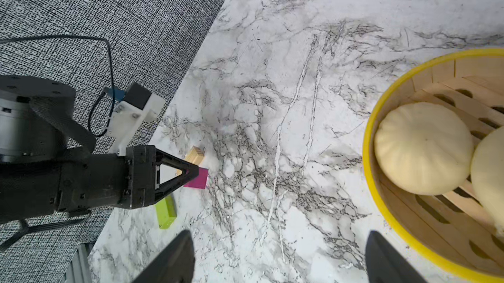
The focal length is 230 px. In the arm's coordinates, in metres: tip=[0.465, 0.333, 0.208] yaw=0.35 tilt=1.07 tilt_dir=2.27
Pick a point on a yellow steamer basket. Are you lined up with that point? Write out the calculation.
Yellow steamer basket: pixel (461, 54)
Spot straight below the gripper: (379, 245)
Gap right in the image ≈ 0.109 m
Gap up in the image ≈ 0.132 m
Image right, in the arm's axes = (cos(yaw), sin(yaw)) = (cos(0.35), sin(0.35)) = (0.939, 0.343)
Image up, in the arm's axes = (-sin(yaw), cos(yaw)) = (-0.343, 0.939)
Move = gap right × image right + gap up × image up = 0.109 × (0.939, 0.343) + 0.132 × (-0.343, 0.939) = (0.057, 0.161) m
Target = tip + move = (0.465, 0.333) + (0.057, 0.161) = (0.522, 0.494) m
Distance to move = √(0.057² + 0.161²) = 0.171 m
Lined up (within 0.02 m)? 0.171 ≥ 0.02, so no
